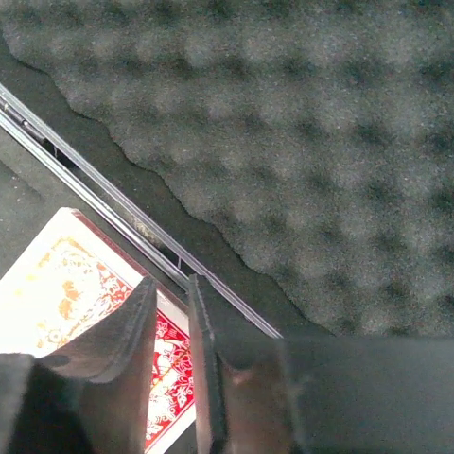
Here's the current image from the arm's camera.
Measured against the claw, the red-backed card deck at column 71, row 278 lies left.
